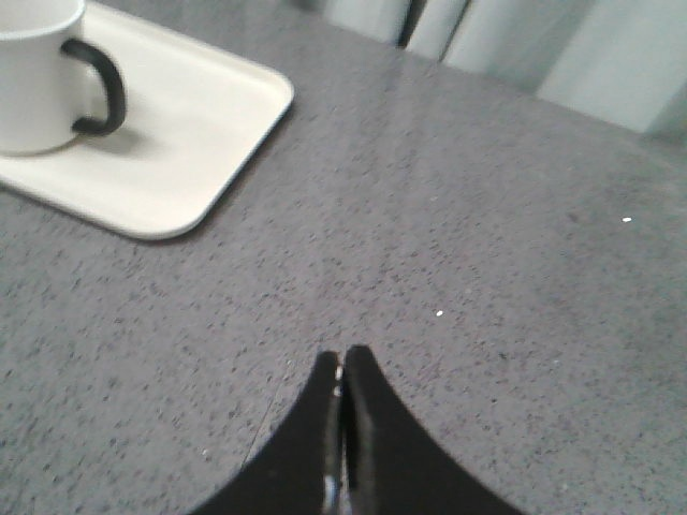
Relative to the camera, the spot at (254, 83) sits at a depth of 0.481 metres.
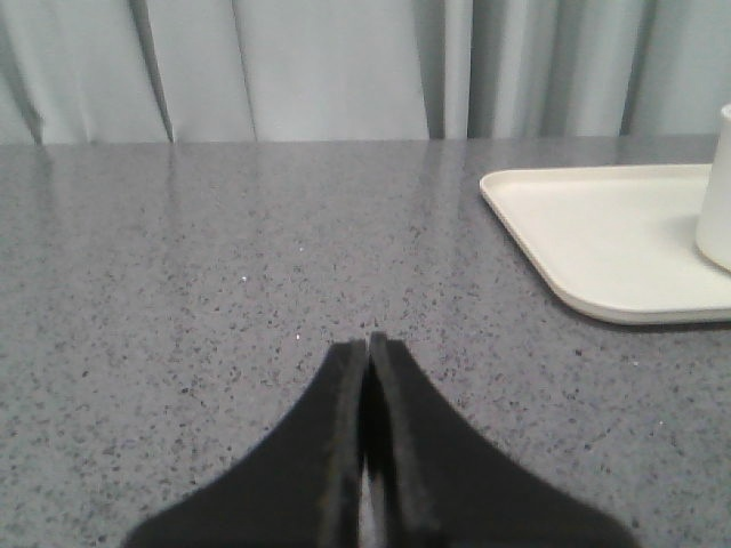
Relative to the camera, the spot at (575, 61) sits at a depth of 0.588 metres.
